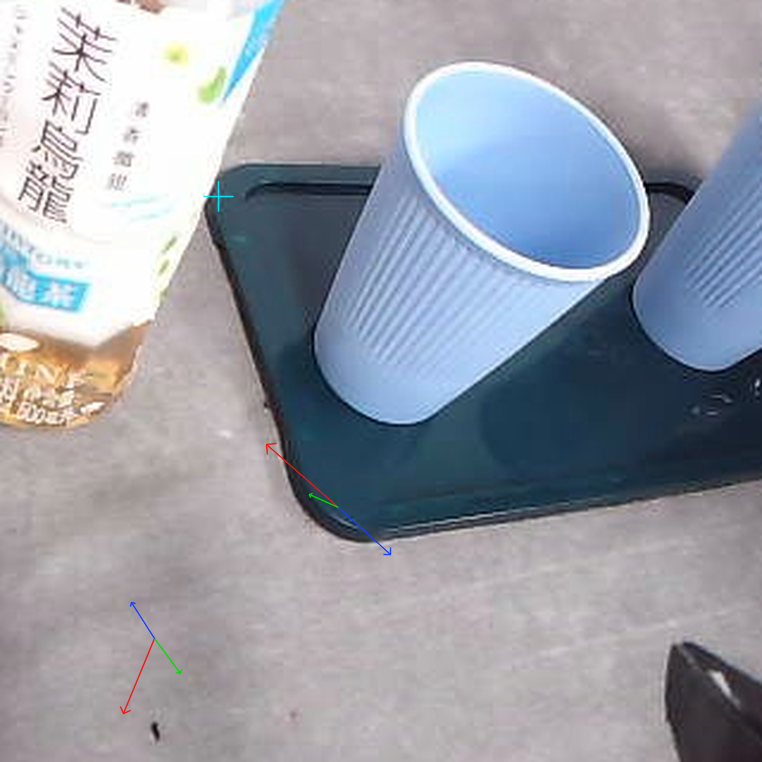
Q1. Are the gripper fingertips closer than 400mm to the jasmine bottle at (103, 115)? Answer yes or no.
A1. yes

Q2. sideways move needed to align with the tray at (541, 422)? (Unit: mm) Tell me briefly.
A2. Around 86mm right.

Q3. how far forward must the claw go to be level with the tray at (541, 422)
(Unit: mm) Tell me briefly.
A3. Close to 292mm.

